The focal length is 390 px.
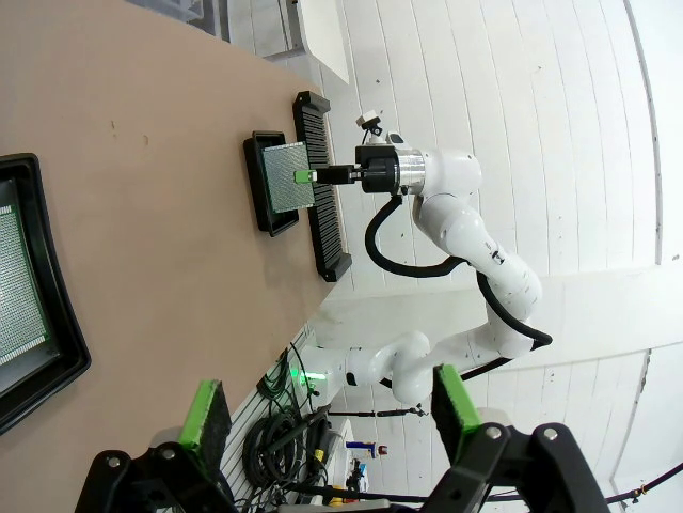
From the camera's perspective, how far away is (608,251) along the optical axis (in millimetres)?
1851

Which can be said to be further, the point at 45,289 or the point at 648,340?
the point at 648,340

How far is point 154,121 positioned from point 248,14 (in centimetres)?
211.8

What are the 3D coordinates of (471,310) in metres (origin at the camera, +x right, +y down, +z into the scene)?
(0.728, 0.272, 2.062)

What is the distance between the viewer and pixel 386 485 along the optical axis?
2.551 metres

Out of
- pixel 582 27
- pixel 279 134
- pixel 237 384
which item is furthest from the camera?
pixel 582 27

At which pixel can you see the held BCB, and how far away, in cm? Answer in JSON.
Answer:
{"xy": [285, 176], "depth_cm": 67.9}

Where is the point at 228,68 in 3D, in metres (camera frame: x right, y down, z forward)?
(-0.194, -0.335, 0.597)

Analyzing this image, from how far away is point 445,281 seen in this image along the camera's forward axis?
2.105 m

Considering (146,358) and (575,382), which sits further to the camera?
(575,382)

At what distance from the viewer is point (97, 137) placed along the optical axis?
33.4cm

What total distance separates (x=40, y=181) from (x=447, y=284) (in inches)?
80.94

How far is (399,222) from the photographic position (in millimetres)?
2110

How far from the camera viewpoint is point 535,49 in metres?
1.735

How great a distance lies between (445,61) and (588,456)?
9.205ft

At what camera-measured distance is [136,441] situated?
348mm

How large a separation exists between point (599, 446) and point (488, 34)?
9.169 ft

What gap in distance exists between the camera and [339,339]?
7.513ft
